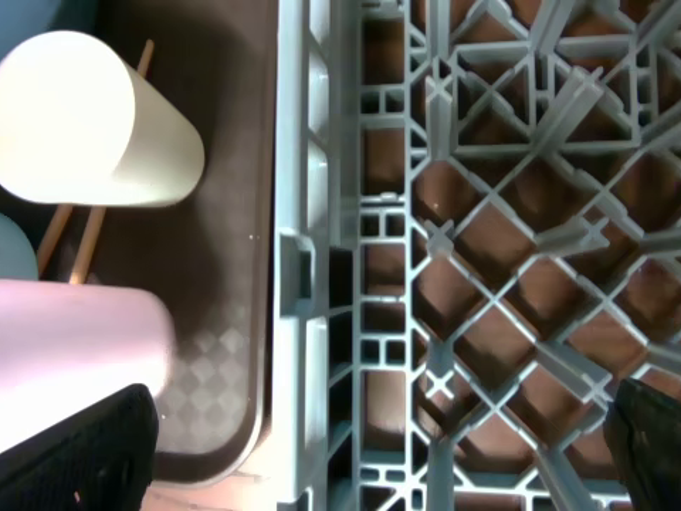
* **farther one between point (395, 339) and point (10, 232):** point (10, 232)
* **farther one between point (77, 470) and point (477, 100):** point (477, 100)
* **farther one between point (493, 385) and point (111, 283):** point (111, 283)
